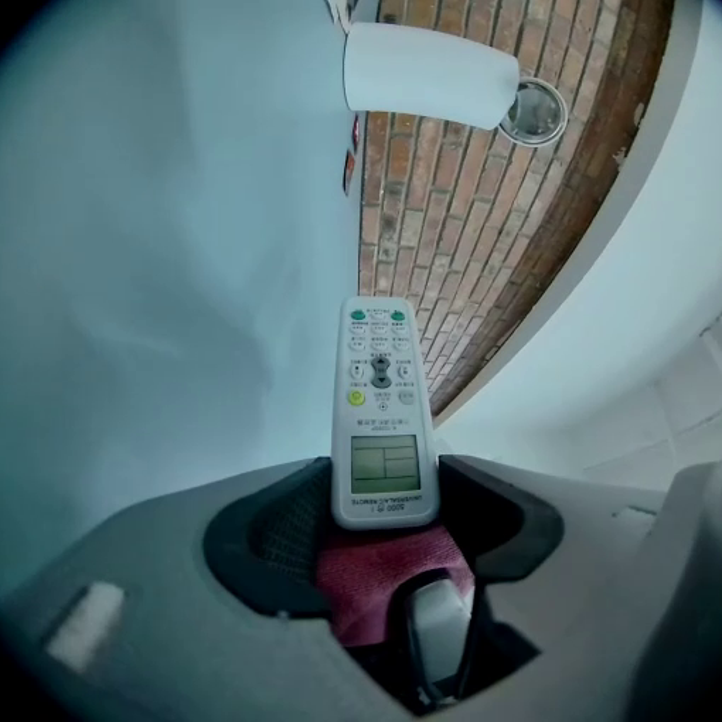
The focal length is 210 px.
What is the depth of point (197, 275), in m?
0.075
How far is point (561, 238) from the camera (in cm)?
50.4
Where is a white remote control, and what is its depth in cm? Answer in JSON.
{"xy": [381, 407], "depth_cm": 9.6}
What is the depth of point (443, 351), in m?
1.014
